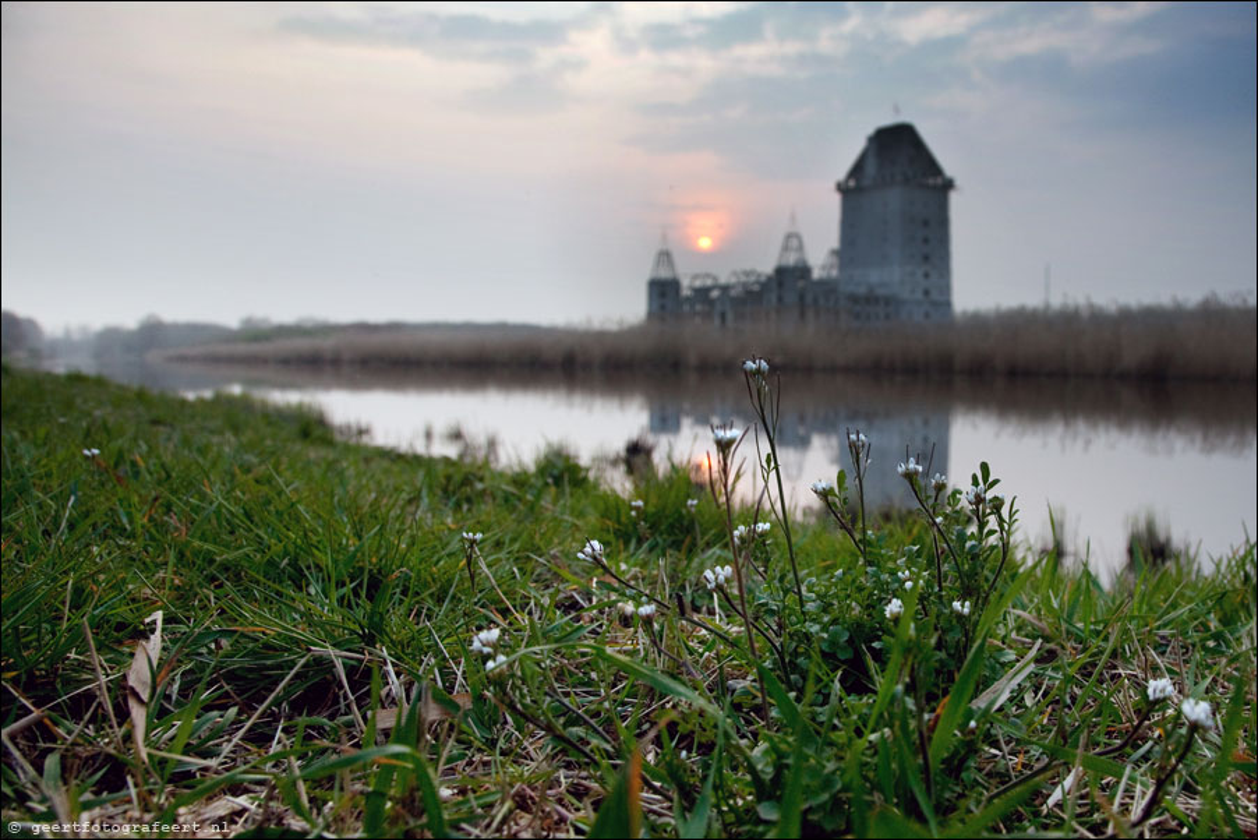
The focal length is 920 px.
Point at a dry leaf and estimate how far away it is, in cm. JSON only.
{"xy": [144, 683], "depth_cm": 42.5}
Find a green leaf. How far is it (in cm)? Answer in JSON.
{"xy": [957, 703], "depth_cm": 38.5}
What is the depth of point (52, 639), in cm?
42.9
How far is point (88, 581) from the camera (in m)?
0.463
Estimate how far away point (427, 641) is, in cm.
45.6
